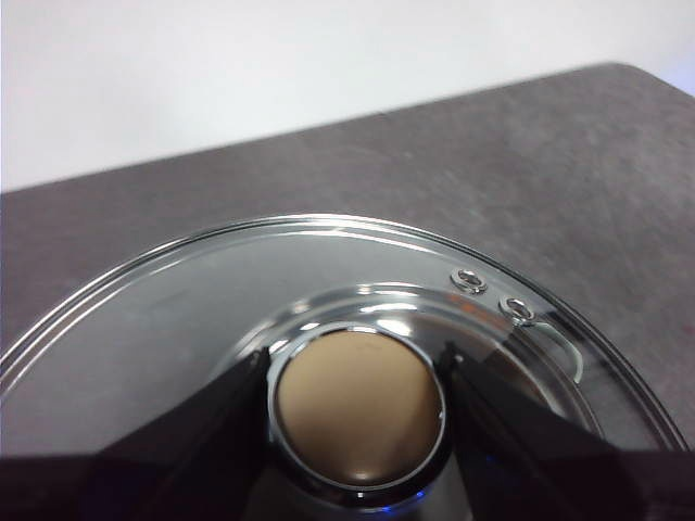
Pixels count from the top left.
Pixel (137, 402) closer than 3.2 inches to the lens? No.
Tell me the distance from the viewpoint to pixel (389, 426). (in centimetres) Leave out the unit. 10.6
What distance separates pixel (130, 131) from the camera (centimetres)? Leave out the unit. 65.4
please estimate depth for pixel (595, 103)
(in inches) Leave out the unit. 33.6
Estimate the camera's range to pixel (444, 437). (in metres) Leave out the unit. 0.107
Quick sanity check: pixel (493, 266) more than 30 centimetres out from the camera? No.
